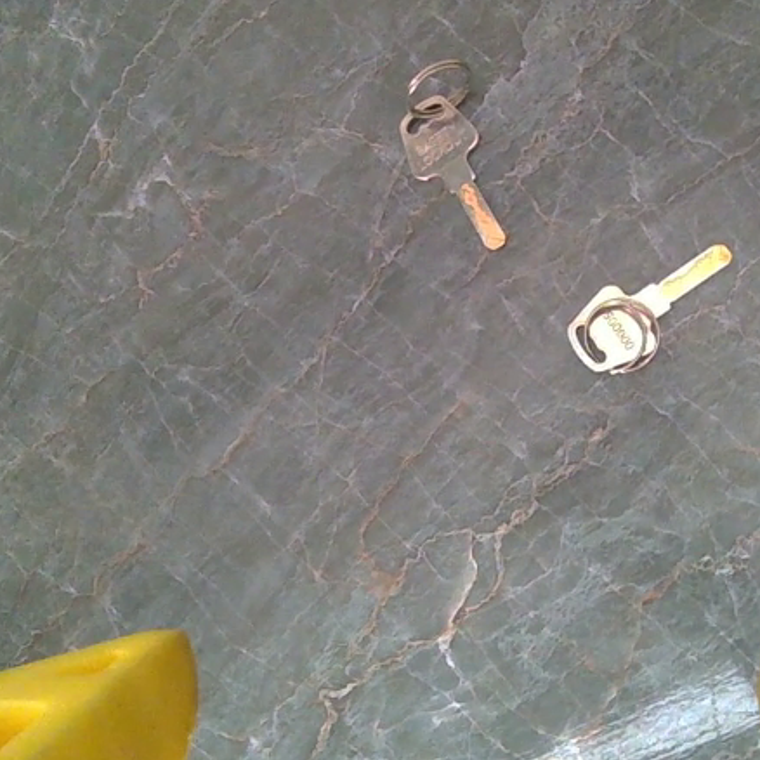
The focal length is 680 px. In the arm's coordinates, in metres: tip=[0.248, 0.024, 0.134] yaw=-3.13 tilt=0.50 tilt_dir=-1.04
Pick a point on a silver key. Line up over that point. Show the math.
Silver key: at (439, 148)
Going straight down, the gripper lands at: (580, 512)
Gap right in the image ≈ -0.044 m
Gap up in the image ≈ 0.116 m
Image right, in the arm's axes = (cos(yaw), sin(yaw)) = (cos(-3.13), sin(-3.13)) = (-1.000, -0.012)
Image up, in the arm's axes = (-sin(yaw), cos(yaw)) = (0.012, -1.000)
Move = gap right × image right + gap up × image up = -0.044 × (-1.000, -0.012) + 0.116 × (0.012, -1.000) = (0.045, -0.115) m
New position = tip + move = (0.248, 0.024) + (0.045, -0.115) = (0.293, -0.091) m
Length of the move = √(0.045² + (-0.115)²) = 0.123 m
Already lined up (within 0.02 m)? 0.123 ≥ 0.02, so no
